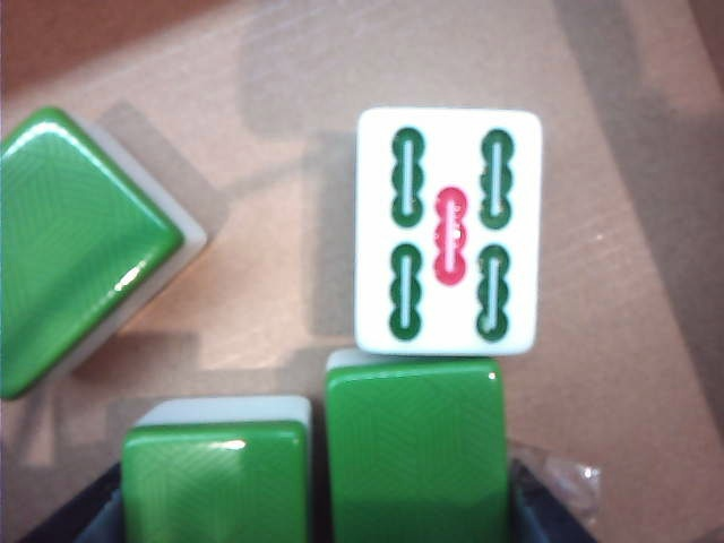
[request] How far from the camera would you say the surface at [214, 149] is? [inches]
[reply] 4.3
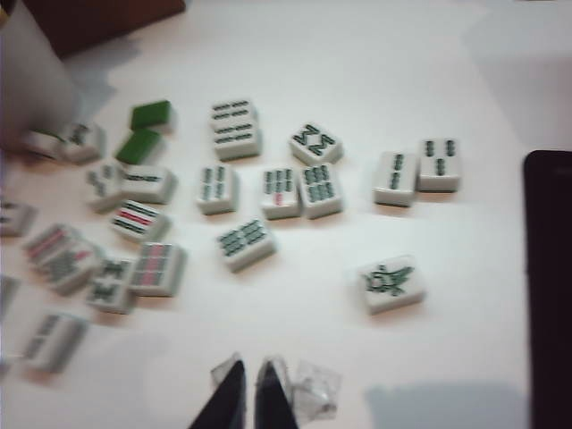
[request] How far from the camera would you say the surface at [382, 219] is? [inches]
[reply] 13.9
